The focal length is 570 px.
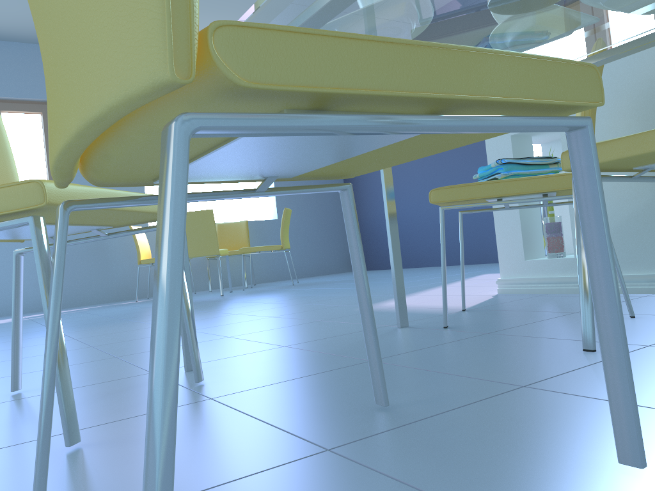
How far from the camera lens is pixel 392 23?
0.89m

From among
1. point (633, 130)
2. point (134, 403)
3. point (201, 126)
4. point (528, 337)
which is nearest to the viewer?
point (201, 126)

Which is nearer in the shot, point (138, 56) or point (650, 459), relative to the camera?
point (138, 56)

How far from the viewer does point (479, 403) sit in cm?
80

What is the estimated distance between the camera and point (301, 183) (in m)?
6.76

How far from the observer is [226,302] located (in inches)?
143

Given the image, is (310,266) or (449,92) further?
(310,266)

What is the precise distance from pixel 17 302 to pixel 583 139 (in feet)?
3.89

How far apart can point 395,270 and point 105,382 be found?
817mm

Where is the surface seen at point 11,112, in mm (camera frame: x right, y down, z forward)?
(-2922, -1232, 5240)

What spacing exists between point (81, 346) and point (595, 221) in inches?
75.3

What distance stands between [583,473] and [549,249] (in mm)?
1709

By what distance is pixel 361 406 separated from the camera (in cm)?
84

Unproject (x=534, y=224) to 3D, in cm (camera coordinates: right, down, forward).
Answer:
(82, -9, 225)

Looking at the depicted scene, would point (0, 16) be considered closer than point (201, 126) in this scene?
No

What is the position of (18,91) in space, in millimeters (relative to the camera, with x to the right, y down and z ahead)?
(-2847, -1416, 5221)

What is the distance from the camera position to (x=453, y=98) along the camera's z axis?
0.42 m

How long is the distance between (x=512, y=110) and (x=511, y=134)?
1.84 meters

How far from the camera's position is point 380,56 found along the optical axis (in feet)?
1.25

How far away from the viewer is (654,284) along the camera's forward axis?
1.78 meters

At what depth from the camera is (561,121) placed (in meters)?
0.49

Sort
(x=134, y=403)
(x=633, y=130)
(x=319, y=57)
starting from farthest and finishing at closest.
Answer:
1. (x=633, y=130)
2. (x=134, y=403)
3. (x=319, y=57)

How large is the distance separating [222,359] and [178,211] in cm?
117
